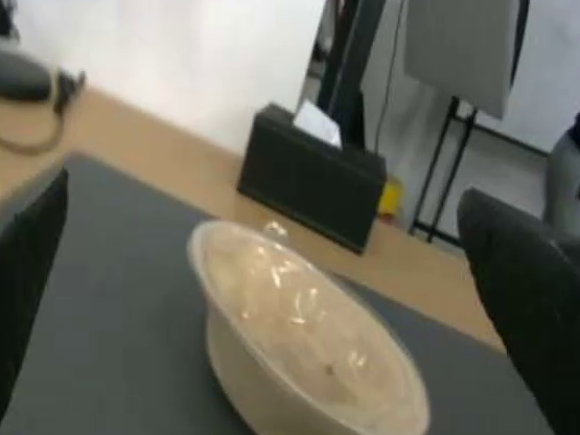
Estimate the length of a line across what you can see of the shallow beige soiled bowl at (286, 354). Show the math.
Real size ≈ 13.4 cm
Edges: (227, 399), (358, 300)
Size in pixels = √((358 − 227)² + (399 − 300)²) = 164 px
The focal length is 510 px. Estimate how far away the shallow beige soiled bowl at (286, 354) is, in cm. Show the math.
Distance = focal length × real size / size in pixels = 510 × 13.4 / 164 = 41.7 cm
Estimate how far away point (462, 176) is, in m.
2.897
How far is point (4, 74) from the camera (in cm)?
74.2
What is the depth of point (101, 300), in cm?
44.5
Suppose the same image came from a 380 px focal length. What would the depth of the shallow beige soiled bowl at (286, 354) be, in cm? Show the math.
Distance = focal length × real size / size in pixels = 380 × 13.4 / 164 = 31.0 cm
